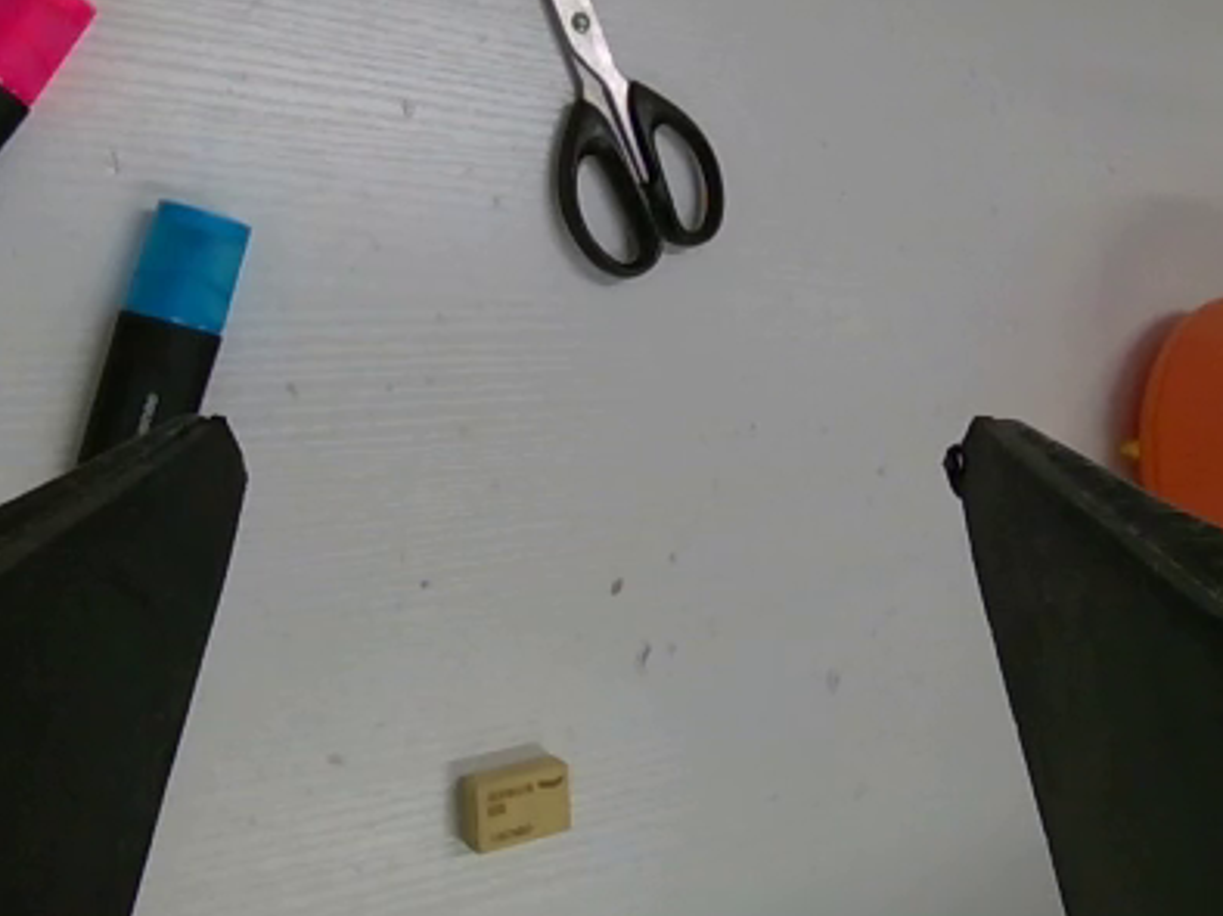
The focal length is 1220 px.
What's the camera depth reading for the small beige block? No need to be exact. About 15 inches.
